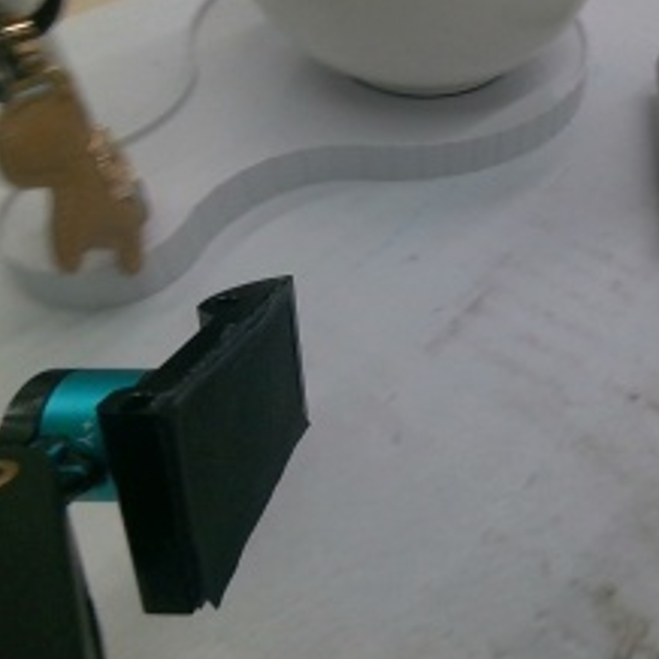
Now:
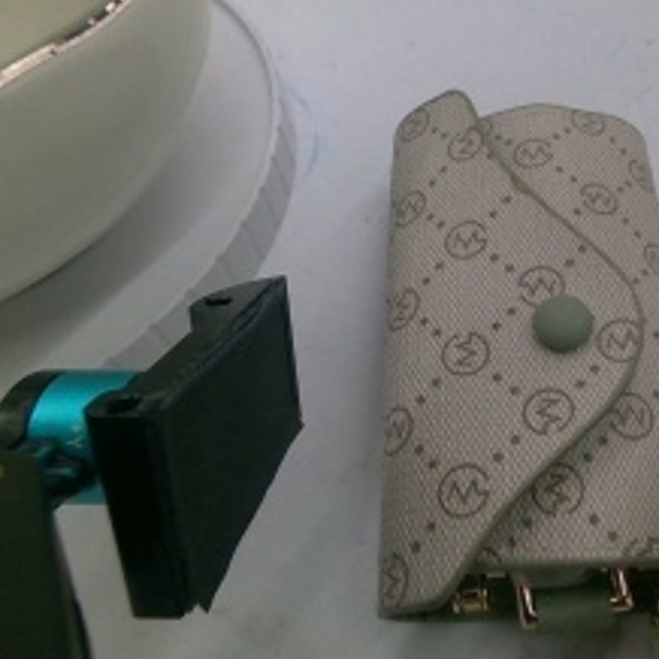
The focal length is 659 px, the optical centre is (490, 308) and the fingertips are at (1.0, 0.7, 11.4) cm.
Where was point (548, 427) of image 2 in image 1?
out of view
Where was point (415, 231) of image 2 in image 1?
out of view
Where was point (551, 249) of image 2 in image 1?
out of view
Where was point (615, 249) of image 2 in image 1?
out of view
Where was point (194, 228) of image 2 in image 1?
[532, 93]
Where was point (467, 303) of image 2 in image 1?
out of view
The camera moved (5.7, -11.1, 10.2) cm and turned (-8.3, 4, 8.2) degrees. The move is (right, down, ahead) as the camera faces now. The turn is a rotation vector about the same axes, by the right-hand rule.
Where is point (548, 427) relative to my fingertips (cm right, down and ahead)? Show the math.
Same point in image 1: out of view, so can't triangulate
Depth ≈ 10.6 cm
Right of the camera = (x - centre x) * depth / focal length = (548 - 490) * 10.6 / 659 = 0.9 cm
Down from the camera = (y - centre y) * depth / focal length = (427 - 308) * 10.6 / 659 = 1.9 cm
From the fingertips = (right, down, depth) - fingertips = (0.9, 1.9, 10.6) - (1.0, 0.7, 11.4) = (-0.1, 1.2, -0.8) cm
Between the fingers? yes
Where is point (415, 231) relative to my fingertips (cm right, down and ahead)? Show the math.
Same point in image 1: out of view, so can't triangulate
Depth ≈ 13.0 cm
Right of the camera = (x - centre x) * depth / focal length = (415 - 490) * 13.0 / 659 = -1.5 cm
Down from the camera = (y - centre y) * depth / focal length = (231 - 308) * 13.0 / 659 = -1.5 cm
From the fingertips = (right, down, depth) - fingertips = (-1.5, -1.5, 13.0) - (1.0, 0.7, 11.4) = (-2.5, -2.2, 1.6) cm
Between the fingers? no
